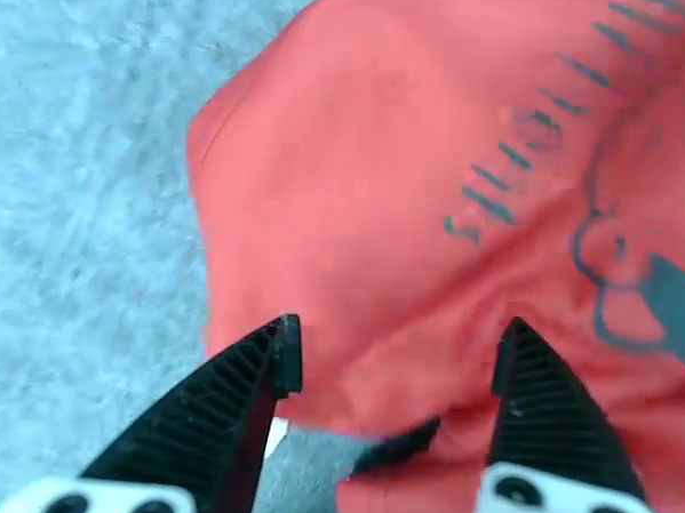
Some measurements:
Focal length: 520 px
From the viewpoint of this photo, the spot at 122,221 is 17 centimetres away.
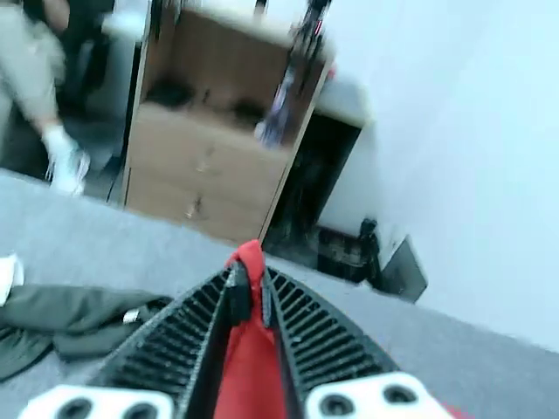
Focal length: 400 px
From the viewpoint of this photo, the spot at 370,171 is 173 centimetres away.
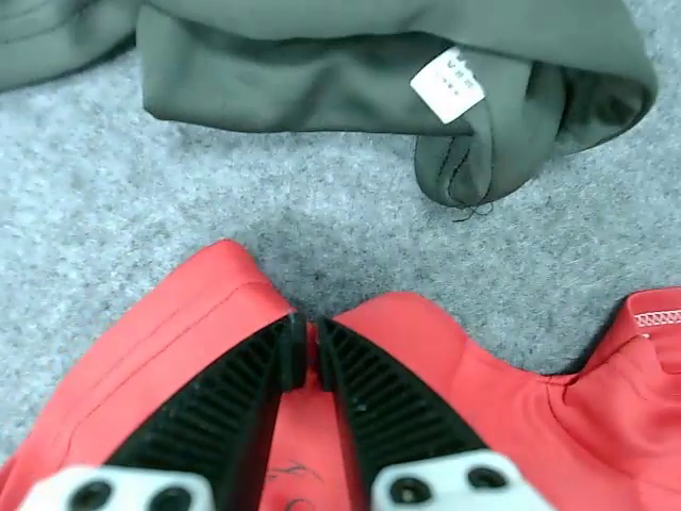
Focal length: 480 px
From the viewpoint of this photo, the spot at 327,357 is 12 centimetres away.
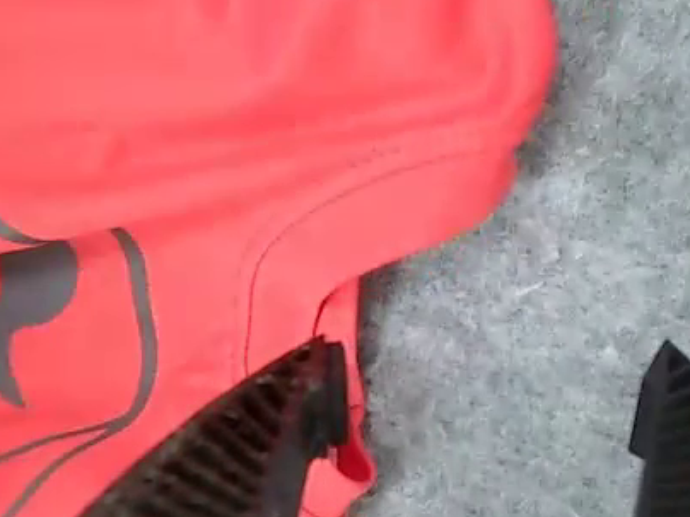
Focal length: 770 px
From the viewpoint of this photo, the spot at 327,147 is 19 centimetres away.
